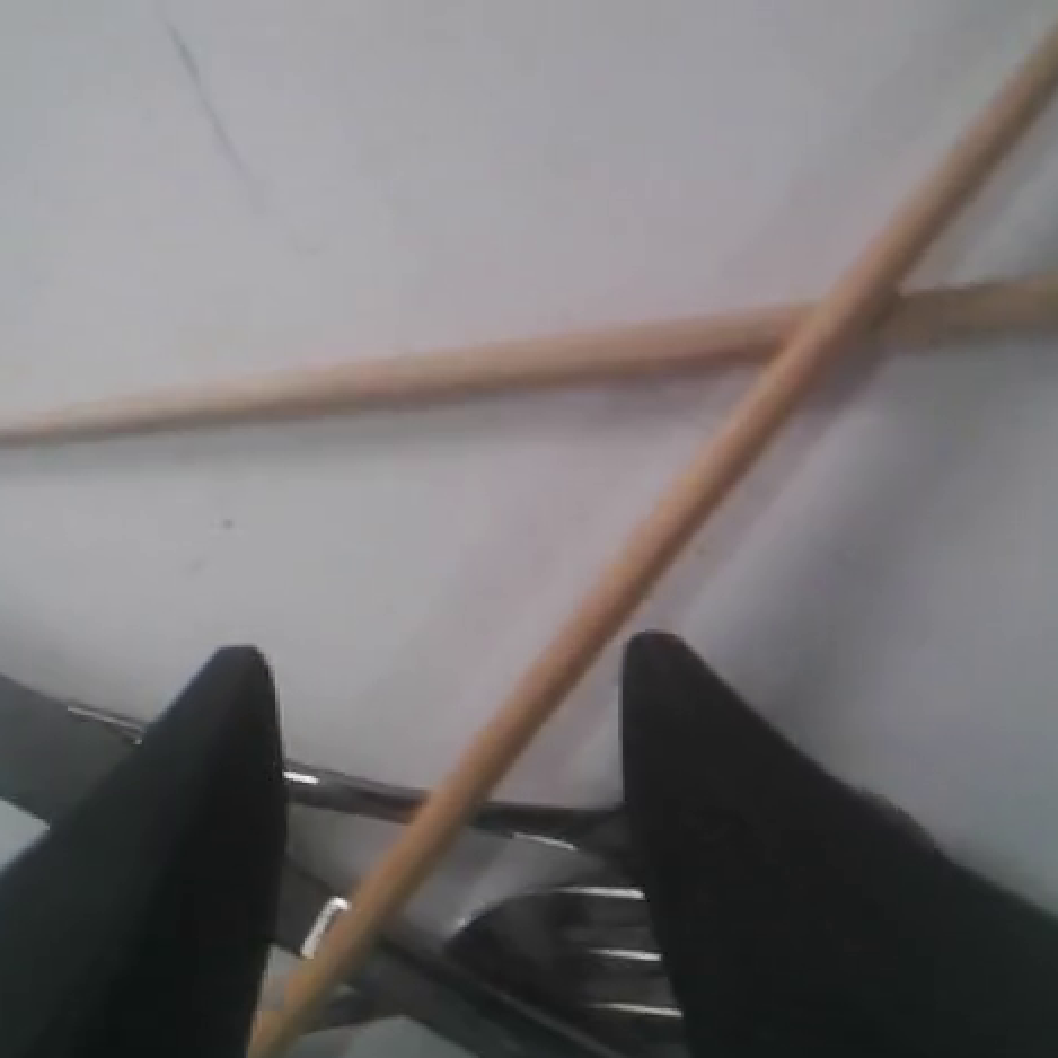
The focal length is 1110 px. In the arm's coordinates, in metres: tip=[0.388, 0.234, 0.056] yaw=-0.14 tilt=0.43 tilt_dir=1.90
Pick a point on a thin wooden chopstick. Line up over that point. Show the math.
Thin wooden chopstick: pixel (842, 316)
Where the gripper would land: (482, 715)
Offset right in the image ≈ 0.051 m
Offset up in the image ≈ 0.060 m
Image right, in the arm's axes = (cos(yaw), sin(yaw)) = (cos(-0.14), sin(-0.14)) = (0.990, -0.140)
Image up, in the arm's axes = (-sin(yaw), cos(yaw)) = (0.140, 0.990)
Move = offset right · image right + offset up · image up = 0.051 · (0.990, -0.140) + 0.060 · (0.140, 0.990) = (0.059, 0.052) m
Goal = tip + move = (0.388, 0.234) + (0.059, 0.052) = (0.447, 0.286) m
Length of the move = √(0.059² + 0.052²) = 0.079 m
Lined up already (within 0.02 m)? 0.079 ≥ 0.02, so no
